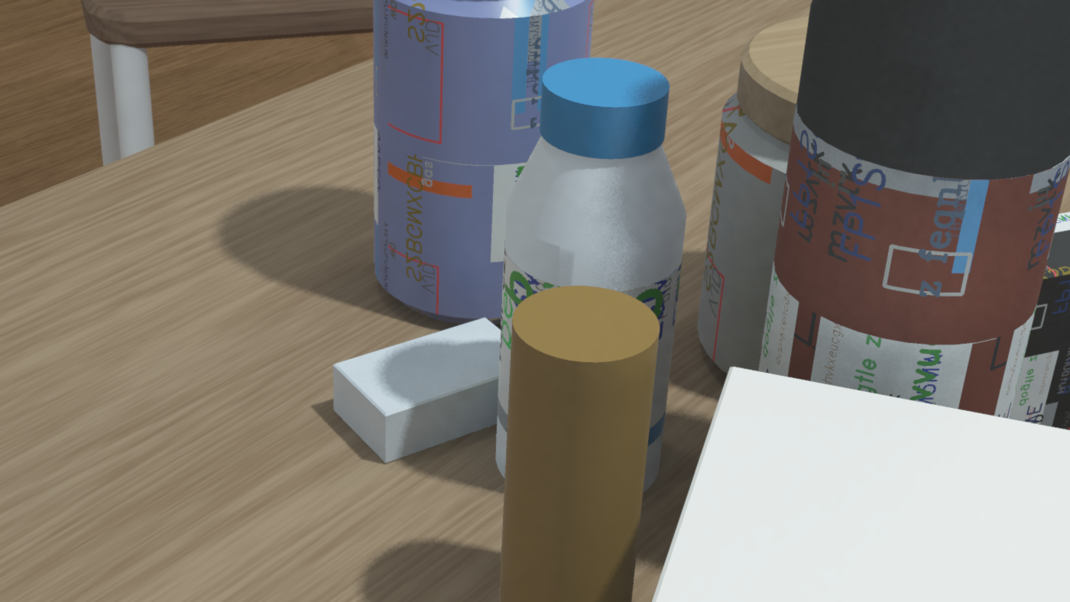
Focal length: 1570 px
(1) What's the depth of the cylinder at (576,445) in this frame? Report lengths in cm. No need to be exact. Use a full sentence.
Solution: The scene depth at the cylinder at (576,445) is 33 centimetres.
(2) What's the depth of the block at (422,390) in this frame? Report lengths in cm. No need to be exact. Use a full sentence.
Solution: The scene depth at the block at (422,390) is 42 centimetres.
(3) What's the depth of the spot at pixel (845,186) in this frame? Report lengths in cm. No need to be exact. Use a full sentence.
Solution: The scene depth at the spot at pixel (845,186) is 33 centimetres.
